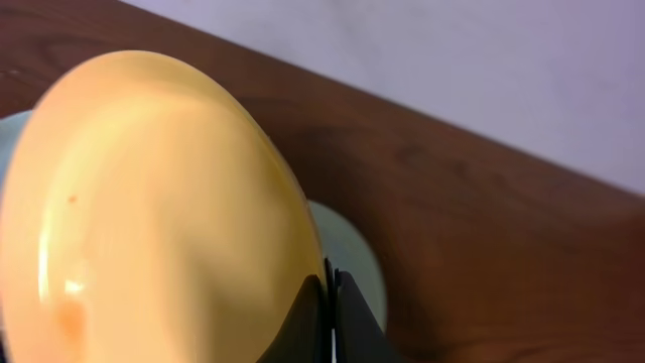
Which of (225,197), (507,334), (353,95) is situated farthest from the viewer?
(353,95)

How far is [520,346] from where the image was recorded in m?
0.387

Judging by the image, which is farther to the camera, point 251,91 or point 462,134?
point 462,134

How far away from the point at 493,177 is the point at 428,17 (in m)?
0.261

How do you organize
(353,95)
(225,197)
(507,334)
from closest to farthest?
(225,197) → (507,334) → (353,95)

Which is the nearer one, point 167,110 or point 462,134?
point 167,110

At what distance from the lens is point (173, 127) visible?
13.7 centimetres

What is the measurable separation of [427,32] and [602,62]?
21.7 centimetres

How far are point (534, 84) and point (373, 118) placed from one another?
0.216 meters

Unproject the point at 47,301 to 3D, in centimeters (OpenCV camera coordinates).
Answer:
(-13.3, 6.0, 15.9)

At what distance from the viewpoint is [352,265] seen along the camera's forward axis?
36.0cm

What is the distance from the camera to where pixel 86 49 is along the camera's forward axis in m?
0.367

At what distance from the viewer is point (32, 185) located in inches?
6.32

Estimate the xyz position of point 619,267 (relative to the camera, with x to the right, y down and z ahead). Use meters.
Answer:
(0.465, 0.136, 0.503)

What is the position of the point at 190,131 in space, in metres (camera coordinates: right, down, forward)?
(-0.053, -0.020, 0.134)

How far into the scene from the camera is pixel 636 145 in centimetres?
50.6

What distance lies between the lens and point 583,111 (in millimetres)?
460

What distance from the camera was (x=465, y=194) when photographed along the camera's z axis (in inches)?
18.17

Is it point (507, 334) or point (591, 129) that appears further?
point (591, 129)

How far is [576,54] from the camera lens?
0.387m

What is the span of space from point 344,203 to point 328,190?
0.081ft

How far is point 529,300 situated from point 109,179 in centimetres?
48.4

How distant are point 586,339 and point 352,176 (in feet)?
1.226
